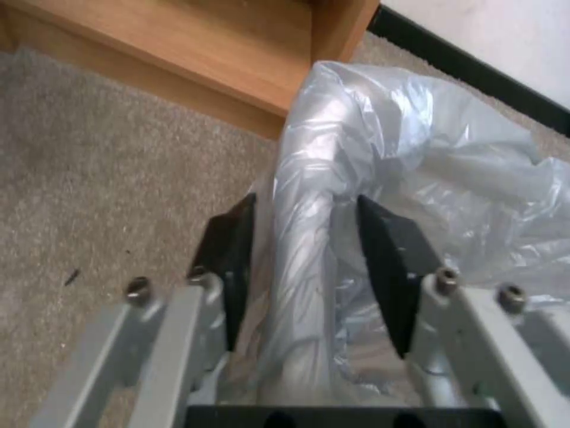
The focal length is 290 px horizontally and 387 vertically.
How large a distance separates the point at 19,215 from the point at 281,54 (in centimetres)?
33.6

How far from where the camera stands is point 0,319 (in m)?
0.27

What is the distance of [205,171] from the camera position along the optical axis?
383 mm

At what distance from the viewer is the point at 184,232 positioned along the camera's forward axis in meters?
0.35

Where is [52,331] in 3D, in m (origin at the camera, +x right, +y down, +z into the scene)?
(-0.225, 0.087, 0.276)

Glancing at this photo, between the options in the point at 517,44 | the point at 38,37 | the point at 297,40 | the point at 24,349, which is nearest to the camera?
the point at 24,349

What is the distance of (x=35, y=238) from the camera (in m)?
0.30

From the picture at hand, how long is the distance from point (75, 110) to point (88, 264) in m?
0.14

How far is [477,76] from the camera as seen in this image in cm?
67.3

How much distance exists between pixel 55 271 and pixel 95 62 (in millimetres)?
193

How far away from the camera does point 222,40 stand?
0.38m

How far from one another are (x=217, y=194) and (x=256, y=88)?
0.11 m

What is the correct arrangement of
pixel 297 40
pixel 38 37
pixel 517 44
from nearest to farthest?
pixel 38 37 < pixel 297 40 < pixel 517 44

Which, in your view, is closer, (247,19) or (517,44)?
(247,19)

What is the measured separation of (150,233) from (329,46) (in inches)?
10.77

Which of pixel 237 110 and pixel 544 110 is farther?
pixel 544 110

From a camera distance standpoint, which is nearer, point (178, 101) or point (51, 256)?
point (51, 256)

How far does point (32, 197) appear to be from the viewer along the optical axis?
0.30m

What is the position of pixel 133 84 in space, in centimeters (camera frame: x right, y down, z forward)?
(-19.7, -12.4, 37.2)

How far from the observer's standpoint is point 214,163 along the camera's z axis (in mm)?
390

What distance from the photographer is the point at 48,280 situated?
288 millimetres

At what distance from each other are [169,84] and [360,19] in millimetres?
239

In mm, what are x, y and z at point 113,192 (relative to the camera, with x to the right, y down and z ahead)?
(-200, -18, 336)
